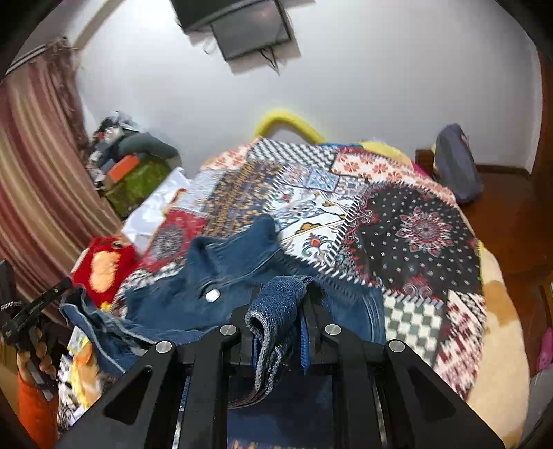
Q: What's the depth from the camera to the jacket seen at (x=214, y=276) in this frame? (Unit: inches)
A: 12.7 in
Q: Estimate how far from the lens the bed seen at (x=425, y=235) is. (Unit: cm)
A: 28.8 cm
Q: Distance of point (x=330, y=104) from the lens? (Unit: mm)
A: 1060 mm
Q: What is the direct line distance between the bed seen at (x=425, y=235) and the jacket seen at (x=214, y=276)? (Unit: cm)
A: 34.9 cm
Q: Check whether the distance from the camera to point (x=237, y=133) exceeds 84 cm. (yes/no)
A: Yes
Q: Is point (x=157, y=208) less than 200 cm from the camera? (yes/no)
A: Yes
